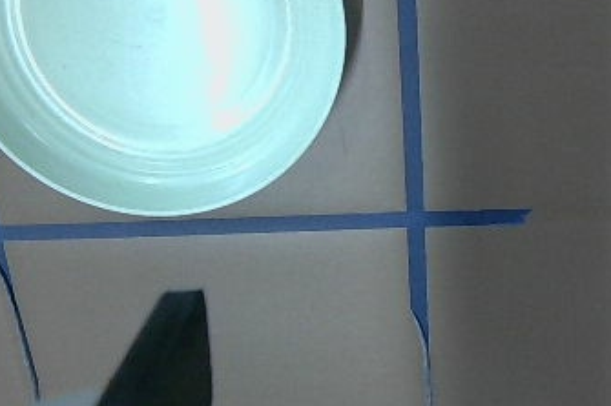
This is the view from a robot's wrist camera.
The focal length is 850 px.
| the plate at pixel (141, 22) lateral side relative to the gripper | left |
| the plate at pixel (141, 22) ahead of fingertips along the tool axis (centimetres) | 27.8 |
